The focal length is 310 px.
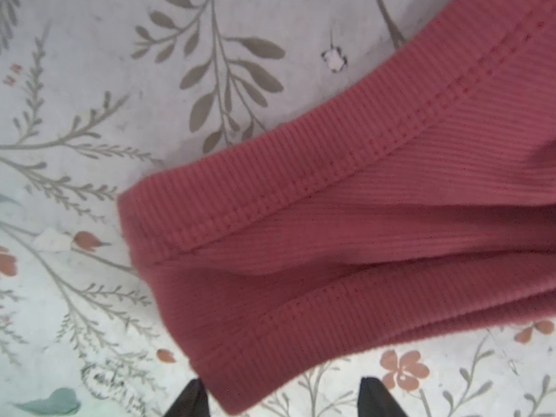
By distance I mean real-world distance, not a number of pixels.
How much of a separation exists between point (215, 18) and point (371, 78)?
4.2 cm

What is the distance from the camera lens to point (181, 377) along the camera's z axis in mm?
118

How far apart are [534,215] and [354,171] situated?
57 millimetres

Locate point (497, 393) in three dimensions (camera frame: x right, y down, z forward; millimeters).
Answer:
(84, 66, 114)

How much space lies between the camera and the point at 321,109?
0.273 ft

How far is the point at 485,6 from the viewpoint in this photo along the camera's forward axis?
0.072 meters

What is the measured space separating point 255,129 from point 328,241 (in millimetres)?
36

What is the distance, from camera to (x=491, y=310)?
0.095 meters

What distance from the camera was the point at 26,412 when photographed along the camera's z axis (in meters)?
0.128

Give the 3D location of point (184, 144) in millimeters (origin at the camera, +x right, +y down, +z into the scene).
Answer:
(-27, -17, 91)

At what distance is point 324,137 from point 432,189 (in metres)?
0.034

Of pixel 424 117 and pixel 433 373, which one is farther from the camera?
pixel 433 373

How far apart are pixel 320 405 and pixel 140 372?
7.0 centimetres

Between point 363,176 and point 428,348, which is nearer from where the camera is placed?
point 363,176

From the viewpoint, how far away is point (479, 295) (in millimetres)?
89

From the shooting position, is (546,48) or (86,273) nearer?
(546,48)

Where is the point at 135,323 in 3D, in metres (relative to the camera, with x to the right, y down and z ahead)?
(-0.050, 0.038, 0.111)

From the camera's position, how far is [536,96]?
0.255ft

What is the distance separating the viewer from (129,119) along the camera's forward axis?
9.0 cm

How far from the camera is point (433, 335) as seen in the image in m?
0.098

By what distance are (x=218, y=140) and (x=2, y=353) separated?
4.47 inches
